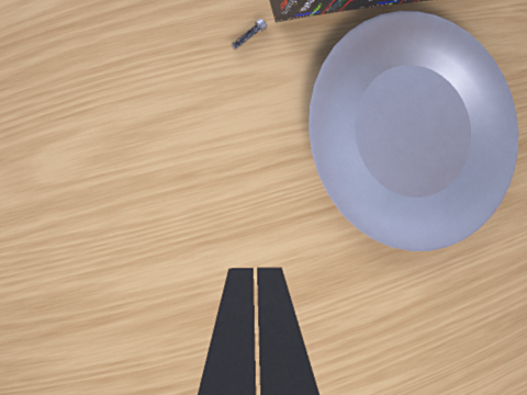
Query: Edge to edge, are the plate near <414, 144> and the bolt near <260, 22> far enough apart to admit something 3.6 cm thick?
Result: Yes
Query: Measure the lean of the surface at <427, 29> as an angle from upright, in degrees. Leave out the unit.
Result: 67
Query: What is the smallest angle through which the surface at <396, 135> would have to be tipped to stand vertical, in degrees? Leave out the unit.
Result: 90
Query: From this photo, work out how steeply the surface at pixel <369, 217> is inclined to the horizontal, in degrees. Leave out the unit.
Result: 23
